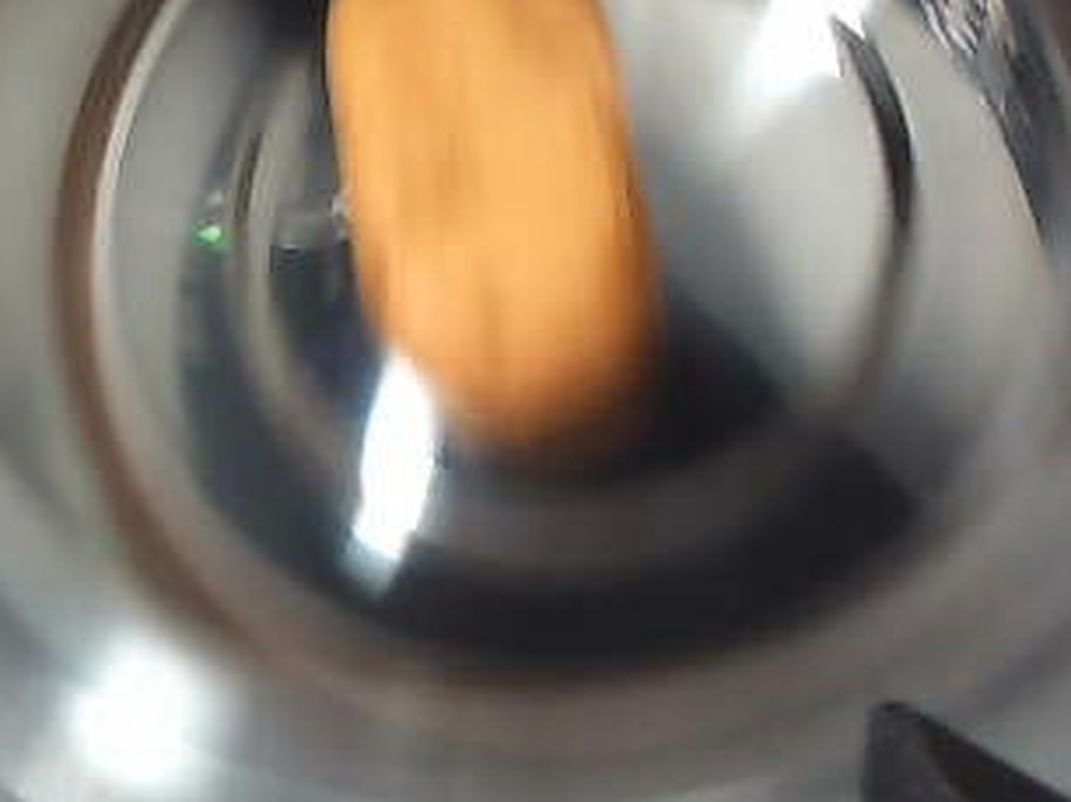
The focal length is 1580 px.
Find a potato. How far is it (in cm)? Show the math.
Location: (498, 176)
Opposite edges: (347, 205), (634, 156)
Span in pixels = √((634 − 347)² + (205 − 156)²) = 291 px
Real span ≈ 4.8 cm
Depth = focal length × real span / span in pixels = 1580 × 4.8 / 291 = 26.1 cm
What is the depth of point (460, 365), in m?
0.26
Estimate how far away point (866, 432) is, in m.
0.29
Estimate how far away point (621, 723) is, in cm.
20.8
